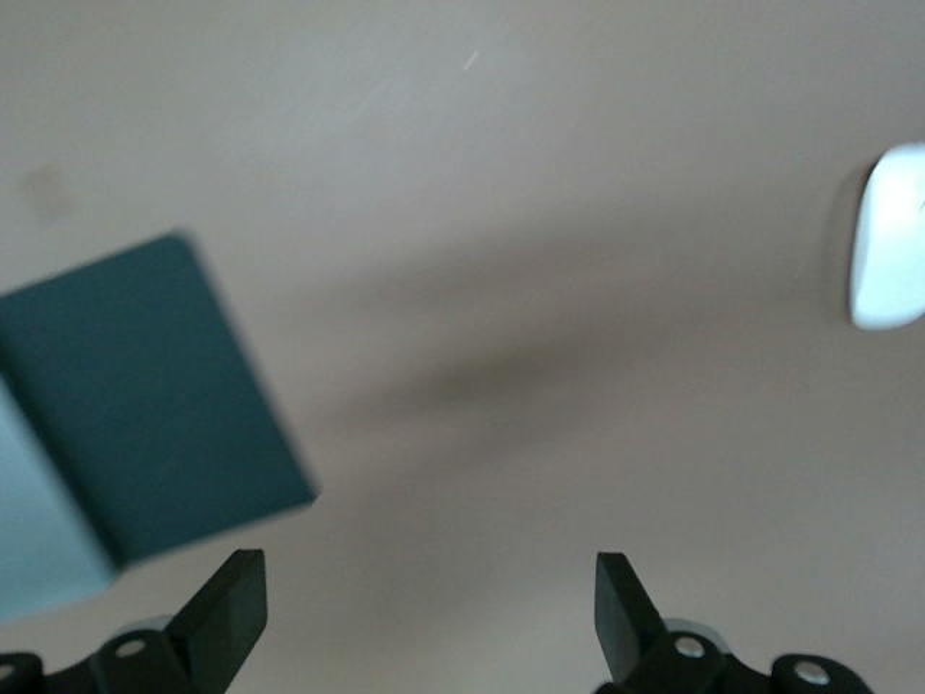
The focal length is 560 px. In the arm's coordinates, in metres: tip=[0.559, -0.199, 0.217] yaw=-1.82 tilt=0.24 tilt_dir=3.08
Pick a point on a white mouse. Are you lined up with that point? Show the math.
White mouse: at (888, 266)
Spot straight below the gripper: (434, 339)
Offset right in the picture ≈ 0.311 m
Offset up in the picture ≈ 0.039 m
Picture right, in the arm's axes = (cos(yaw), sin(yaw)) = (cos(-1.82), sin(-1.82)) = (-0.247, -0.969)
Picture up, in the arm's axes = (-sin(yaw), cos(yaw)) = (0.969, -0.247)
Move = offset right × picture right + offset up × picture up = 0.311 × (-0.247, -0.969) + 0.039 × (0.969, -0.247) = (-0.039, -0.311) m
Goal = tip + move = (0.559, -0.199) + (-0.039, -0.311) = (0.520, -0.510) m
Length of the move = √((-0.039)² + (-0.311)²) = 0.313 m
Lined up (within 0.02 m)? 0.313 ≥ 0.02, so no
